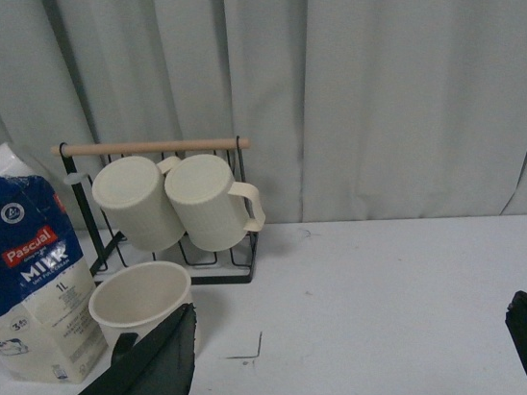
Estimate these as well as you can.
What is the separation between the fingertips and the cup? -> 378 millimetres
Is the target, the milk, left or right of where the fingers are? -> Left
Robot self-check: advance 100 millimetres in gripper direction; still short of the milk? -> Yes
